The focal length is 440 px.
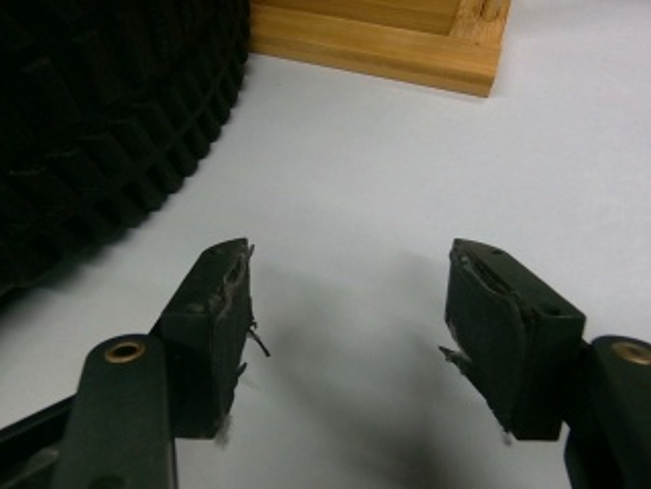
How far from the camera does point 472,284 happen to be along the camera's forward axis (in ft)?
0.275

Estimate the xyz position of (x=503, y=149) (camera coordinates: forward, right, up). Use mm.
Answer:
(155, 61, 33)

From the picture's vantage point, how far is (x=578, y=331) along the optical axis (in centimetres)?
6.7

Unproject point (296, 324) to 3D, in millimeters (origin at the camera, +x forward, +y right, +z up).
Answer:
(120, -8, -22)

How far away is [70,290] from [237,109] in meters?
0.088

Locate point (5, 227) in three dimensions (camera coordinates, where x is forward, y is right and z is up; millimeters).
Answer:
(101, -76, 4)

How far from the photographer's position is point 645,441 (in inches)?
1.96

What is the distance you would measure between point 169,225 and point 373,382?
7.8 centimetres

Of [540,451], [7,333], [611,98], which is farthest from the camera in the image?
[611,98]

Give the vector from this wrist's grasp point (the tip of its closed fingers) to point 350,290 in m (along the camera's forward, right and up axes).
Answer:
(0.013, 0.002, -0.007)

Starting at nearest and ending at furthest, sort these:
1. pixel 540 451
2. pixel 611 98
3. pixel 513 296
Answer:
pixel 513 296 < pixel 540 451 < pixel 611 98

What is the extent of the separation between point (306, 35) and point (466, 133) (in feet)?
0.250

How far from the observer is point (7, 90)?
92mm

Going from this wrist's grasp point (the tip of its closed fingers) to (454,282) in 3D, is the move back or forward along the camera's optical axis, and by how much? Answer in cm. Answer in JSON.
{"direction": "back", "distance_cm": 2.0}

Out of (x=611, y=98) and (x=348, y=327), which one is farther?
(x=611, y=98)

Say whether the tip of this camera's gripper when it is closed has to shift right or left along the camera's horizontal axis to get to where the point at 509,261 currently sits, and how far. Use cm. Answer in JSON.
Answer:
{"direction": "right", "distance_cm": 3.0}

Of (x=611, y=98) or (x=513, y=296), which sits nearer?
(x=513, y=296)

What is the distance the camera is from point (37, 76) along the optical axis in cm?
9.5

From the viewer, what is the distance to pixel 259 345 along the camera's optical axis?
0.382ft

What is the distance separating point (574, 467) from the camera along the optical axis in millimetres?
67

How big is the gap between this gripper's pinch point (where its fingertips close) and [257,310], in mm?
29

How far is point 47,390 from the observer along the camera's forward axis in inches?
4.35

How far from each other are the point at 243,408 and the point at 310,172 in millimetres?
79

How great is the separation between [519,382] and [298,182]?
0.097 meters

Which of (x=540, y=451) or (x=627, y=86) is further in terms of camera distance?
(x=627, y=86)

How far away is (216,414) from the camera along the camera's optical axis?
0.233ft

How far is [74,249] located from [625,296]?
0.152 m
